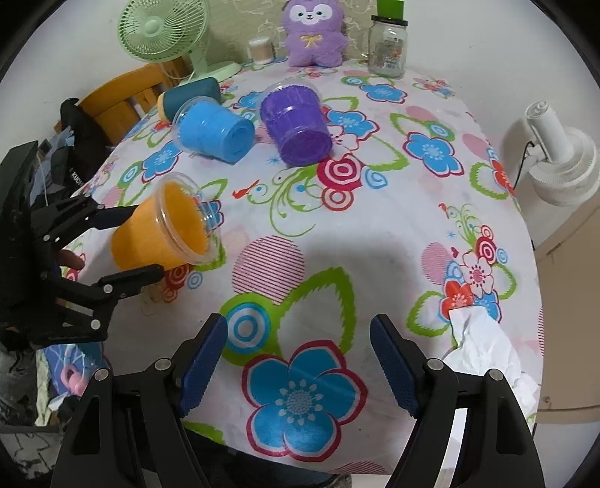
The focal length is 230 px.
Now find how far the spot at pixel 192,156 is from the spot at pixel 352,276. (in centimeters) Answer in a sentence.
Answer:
The distance of the spot at pixel 352,276 from the spot at pixel 192,156 is about 25.6 cm.
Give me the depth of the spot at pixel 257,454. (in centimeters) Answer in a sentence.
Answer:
Seen from the camera, the spot at pixel 257,454 lies at a depth of 12.0 cm.
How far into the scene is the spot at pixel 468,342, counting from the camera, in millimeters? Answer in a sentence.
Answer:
The spot at pixel 468,342 has a depth from the camera of 133 mm.
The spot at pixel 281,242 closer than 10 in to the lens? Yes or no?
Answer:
yes
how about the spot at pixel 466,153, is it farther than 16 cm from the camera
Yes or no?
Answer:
yes
